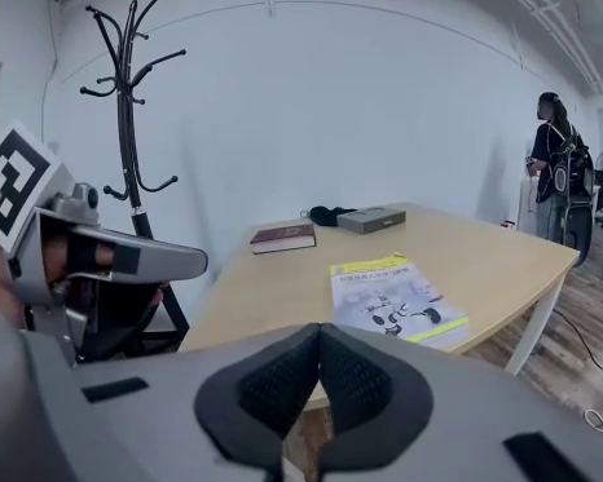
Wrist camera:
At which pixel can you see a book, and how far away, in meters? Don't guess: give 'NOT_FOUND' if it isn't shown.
column 400, row 299, 0.302 meters

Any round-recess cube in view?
Nope

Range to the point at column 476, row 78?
About 0.914 meters

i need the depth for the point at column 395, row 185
About 1.130 meters

